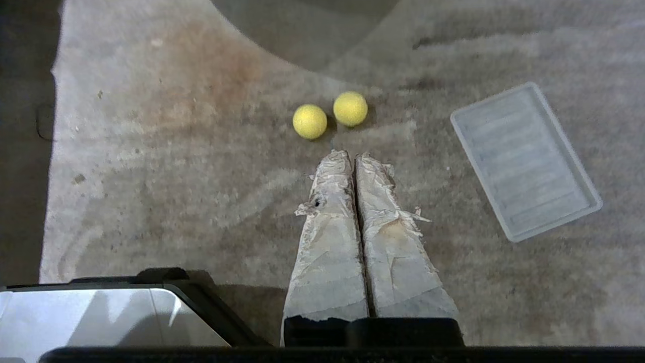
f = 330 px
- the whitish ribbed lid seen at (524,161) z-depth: 626 millimetres
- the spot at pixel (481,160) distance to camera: 634 millimetres
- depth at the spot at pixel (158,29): 749 millimetres
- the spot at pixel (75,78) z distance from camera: 748 millimetres
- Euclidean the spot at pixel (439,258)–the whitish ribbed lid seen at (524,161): 252 millimetres
